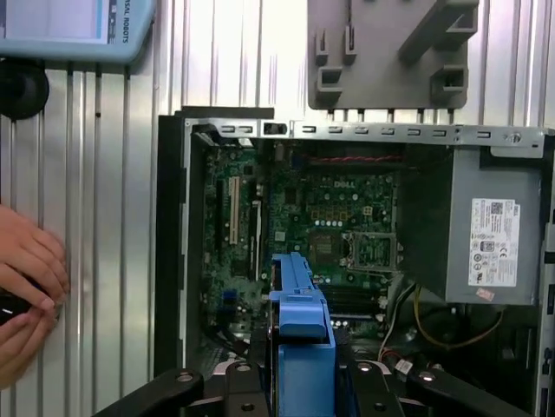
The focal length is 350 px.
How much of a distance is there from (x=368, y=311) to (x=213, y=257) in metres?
0.212

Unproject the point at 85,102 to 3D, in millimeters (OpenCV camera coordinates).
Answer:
(-264, -152, 474)

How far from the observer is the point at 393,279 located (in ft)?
1.511

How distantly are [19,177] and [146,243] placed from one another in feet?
0.665

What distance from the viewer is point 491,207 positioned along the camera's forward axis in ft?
0.995

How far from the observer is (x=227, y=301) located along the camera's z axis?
0.449 metres

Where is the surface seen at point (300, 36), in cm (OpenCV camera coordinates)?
(3.4, -23.6, 45.8)

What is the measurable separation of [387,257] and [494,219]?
6.28 inches

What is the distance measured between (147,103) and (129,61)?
5.6 centimetres

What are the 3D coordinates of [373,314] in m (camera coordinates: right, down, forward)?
(0.126, 0.131, 0.443)

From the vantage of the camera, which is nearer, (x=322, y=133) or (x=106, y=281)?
(x=322, y=133)

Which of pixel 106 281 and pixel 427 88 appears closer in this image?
pixel 427 88

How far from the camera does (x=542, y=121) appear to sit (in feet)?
1.484

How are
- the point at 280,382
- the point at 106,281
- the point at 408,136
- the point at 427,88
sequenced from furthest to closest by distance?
the point at 106,281 → the point at 427,88 → the point at 408,136 → the point at 280,382

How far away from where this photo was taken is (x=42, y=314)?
44.7cm

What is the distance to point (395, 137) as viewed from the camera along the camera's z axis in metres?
0.289

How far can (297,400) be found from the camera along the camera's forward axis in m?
0.125

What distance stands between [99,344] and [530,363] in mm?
513

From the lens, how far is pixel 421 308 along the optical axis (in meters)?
0.457

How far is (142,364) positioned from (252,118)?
0.387 m

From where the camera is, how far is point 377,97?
1.486 ft

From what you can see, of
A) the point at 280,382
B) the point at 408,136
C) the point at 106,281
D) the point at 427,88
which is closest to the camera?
the point at 280,382

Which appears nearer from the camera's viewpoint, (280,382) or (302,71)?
(280,382)
